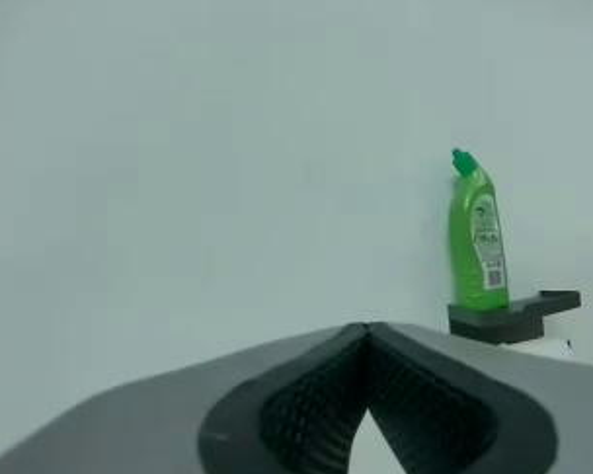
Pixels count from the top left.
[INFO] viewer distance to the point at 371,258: 0.41 metres.
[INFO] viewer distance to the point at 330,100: 0.44 metres.
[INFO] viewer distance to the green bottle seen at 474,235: 0.35 metres.
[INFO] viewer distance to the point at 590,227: 0.38 metres.
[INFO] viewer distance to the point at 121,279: 0.43 metres.
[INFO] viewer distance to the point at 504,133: 0.41 metres.
